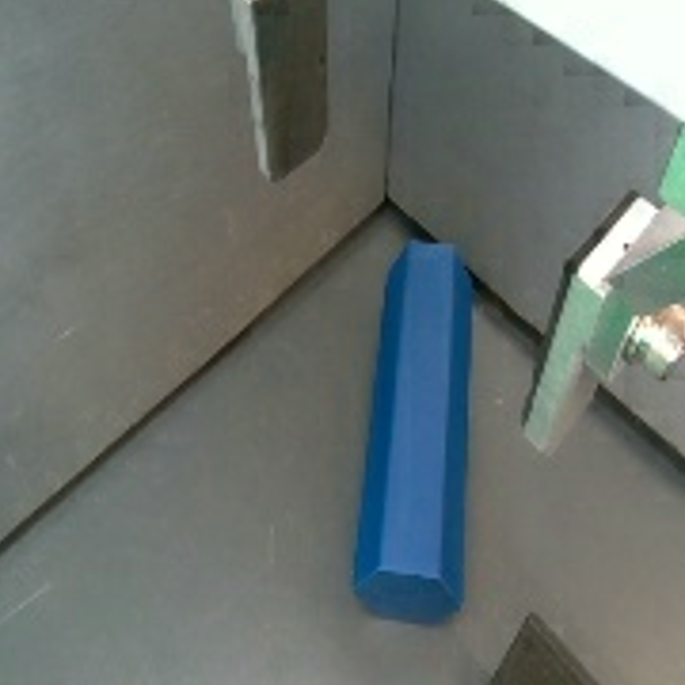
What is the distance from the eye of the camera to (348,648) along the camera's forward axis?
27.7cm

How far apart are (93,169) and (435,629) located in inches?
9.85

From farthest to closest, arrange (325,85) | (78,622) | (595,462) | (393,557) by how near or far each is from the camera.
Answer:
(595,462)
(78,622)
(393,557)
(325,85)

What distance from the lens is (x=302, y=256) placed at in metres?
0.381

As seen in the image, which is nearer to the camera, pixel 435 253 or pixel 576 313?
pixel 576 313

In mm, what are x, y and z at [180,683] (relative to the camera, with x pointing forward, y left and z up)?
(274, 75, -119)

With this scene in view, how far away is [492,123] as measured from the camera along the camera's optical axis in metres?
0.369

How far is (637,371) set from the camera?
31.9cm

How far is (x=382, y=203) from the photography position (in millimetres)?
419

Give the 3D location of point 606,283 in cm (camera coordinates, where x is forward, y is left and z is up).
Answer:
(10.2, -4.6, 0.8)

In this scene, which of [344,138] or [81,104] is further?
[344,138]

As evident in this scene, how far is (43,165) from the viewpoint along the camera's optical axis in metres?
0.312

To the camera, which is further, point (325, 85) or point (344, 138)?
point (344, 138)

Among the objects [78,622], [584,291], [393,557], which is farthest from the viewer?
[78,622]

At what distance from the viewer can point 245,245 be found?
36.3cm

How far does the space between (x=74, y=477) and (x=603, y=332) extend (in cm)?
30.1

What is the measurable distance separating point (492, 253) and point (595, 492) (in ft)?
0.408

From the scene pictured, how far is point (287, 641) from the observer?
28.1 cm

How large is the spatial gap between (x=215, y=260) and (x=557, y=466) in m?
0.213

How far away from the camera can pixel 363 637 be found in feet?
0.918

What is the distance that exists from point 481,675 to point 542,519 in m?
0.071

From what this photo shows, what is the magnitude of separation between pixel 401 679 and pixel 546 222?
21.0 cm

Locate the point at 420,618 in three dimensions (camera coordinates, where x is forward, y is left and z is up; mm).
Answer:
(275, -37, -98)
